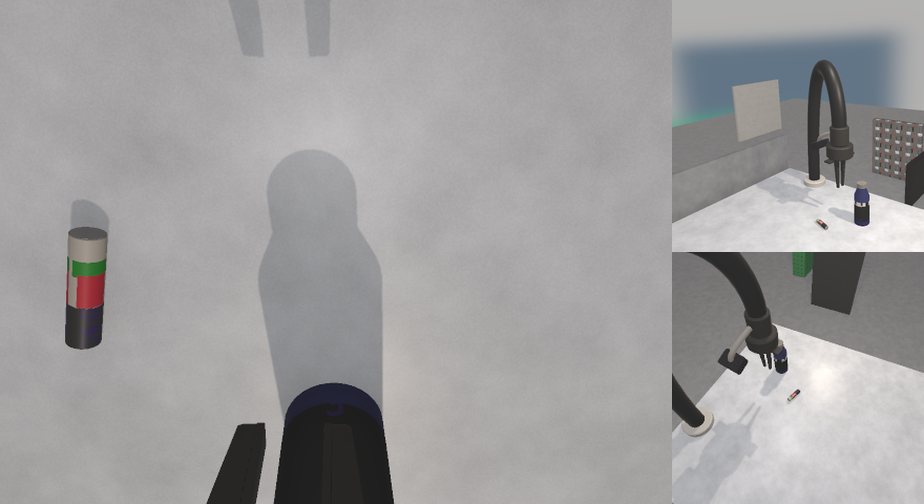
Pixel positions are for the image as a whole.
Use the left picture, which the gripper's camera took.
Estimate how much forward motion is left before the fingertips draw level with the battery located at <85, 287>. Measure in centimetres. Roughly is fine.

9 centimetres

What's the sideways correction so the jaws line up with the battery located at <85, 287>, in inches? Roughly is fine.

4 inches left

